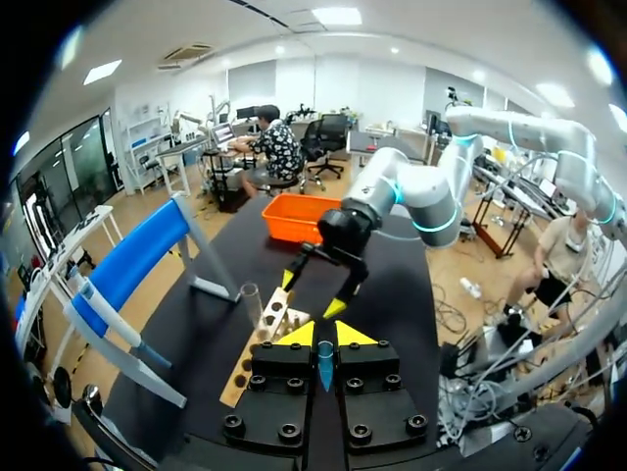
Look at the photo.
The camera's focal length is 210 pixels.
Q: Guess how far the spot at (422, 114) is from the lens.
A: It's about 382 cm away.
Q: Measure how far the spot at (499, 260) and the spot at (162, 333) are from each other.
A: My estimate is 273 cm.
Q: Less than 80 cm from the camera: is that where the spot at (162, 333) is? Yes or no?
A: yes
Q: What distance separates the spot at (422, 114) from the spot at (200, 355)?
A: I'd say 549 cm.
